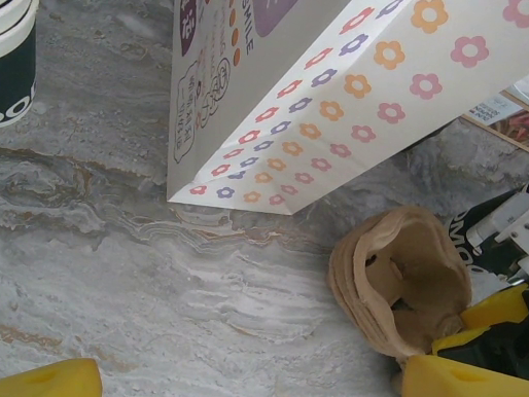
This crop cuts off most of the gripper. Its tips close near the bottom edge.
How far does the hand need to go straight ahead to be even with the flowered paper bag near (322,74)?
5 inches.
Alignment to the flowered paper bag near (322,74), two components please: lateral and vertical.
1 inch to the right, 2 inches up.
